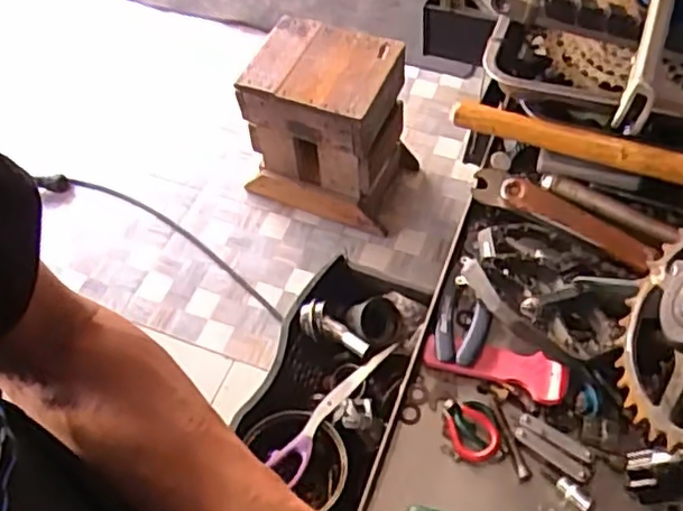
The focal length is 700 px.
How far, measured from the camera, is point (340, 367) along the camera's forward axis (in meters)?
0.714

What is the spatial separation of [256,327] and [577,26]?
110.7 cm

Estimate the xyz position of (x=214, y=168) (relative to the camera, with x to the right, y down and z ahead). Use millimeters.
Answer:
(-344, -237, 1880)

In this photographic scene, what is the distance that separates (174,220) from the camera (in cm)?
176.1

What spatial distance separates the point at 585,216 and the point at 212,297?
111.8 cm

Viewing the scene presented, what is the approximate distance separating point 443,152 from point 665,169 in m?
1.217

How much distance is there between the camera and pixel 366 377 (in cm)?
69.6

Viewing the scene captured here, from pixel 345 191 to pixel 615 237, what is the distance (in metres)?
1.085

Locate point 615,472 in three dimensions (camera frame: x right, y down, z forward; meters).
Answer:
(0.217, 0.171, 0.563)

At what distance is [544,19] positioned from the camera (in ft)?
2.134

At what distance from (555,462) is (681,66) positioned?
38.5 cm

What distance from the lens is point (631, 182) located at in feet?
2.175

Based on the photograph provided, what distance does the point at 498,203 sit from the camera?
681 millimetres

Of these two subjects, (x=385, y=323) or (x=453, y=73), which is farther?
(x=453, y=73)

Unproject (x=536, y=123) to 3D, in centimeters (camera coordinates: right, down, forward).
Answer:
(19.2, -13.0, 67.6)

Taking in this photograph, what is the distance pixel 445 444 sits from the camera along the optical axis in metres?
0.584

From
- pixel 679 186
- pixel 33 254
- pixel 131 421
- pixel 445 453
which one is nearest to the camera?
pixel 33 254

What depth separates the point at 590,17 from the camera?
633 millimetres

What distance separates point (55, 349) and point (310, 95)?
1.112 metres

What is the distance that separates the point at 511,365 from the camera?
23.49 inches

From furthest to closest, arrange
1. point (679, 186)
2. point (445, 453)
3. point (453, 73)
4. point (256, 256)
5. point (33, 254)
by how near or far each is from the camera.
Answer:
point (453, 73) > point (256, 256) > point (679, 186) > point (445, 453) > point (33, 254)

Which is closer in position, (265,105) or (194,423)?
(194,423)

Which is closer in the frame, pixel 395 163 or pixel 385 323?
pixel 385 323
